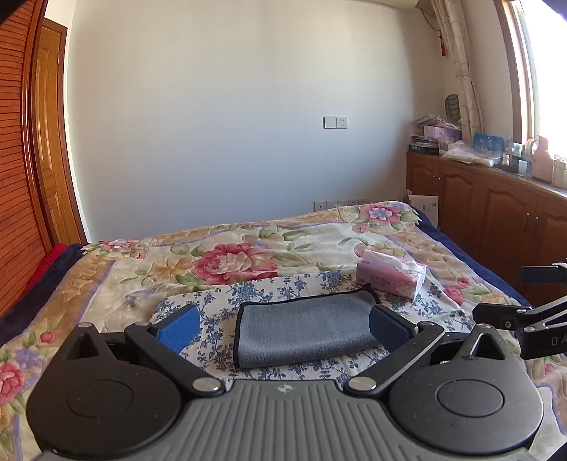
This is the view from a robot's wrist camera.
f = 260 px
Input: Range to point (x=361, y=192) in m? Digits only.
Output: 1.84
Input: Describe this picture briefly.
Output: A gripper with blue pads reaches over a bed with floral covers, where a grey cloth with black edges lies on a patterned sheet near a pink packet, with wooden cabinets and a window to the right.
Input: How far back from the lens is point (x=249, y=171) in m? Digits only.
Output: 1.66
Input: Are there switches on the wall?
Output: Yes, there are white switches on the wall.
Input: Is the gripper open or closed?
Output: It's open.
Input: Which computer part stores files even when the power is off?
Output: The hard drive or SSD.
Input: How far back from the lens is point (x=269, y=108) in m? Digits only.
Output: 1.52
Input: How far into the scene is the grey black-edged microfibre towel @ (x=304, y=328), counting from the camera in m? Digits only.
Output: 0.48
